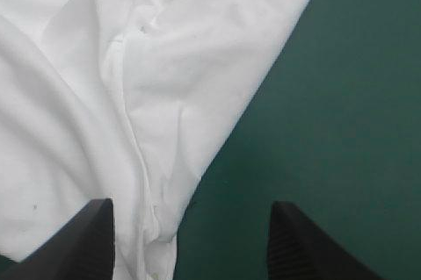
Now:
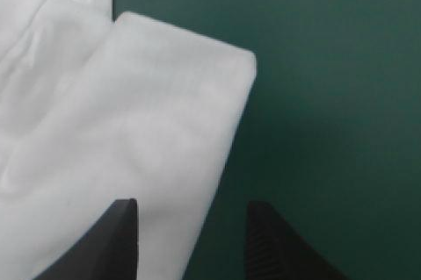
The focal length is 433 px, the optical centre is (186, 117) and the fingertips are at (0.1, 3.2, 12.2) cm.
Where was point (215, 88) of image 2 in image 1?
out of view
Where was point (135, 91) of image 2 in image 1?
out of view
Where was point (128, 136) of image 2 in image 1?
[237, 6]
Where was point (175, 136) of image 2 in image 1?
[266, 9]
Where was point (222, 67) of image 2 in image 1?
out of view
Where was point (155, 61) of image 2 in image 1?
out of view
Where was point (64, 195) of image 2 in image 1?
[192, 34]
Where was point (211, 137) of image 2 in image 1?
[287, 13]
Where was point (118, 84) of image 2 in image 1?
out of view
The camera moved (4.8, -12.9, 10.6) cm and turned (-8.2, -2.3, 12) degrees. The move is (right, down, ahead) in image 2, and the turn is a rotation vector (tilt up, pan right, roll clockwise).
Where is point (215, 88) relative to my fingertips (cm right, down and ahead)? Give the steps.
Same point in image 1: out of view, so can't triangulate
Depth by eye: about 16.3 cm
Right of the camera = (x - centre x) * depth / focal length = (215 - 186) * 16.3 / 433 = 1.1 cm
Down from the camera = (y - centre y) * depth / focal length = (88 - 117) * 16.3 / 433 = -1.1 cm
From the fingertips = (right, down, depth) - fingertips = (1.1, -1.1, 16.3) - (0.1, 3.2, 12.2) = (1.0, -4.3, 4.1) cm
Would closing now pinch that exact spot? no
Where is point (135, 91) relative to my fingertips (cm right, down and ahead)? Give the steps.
Same point in image 1: out of view, so can't triangulate
Depth by eye: about 16.8 cm
Right of the camera = (x - centre x) * depth / focal length = (135 - 186) * 16.8 / 433 = -2.0 cm
Down from the camera = (y - centre y) * depth / focal length = (91 - 117) * 16.8 / 433 = -1.0 cm
From the fingertips = (right, down, depth) - fingertips = (-2.0, -1.0, 16.8) - (0.1, 3.2, 12.2) = (-2.1, -4.2, 4.6) cm
Would closing now pinch that exact spot? no
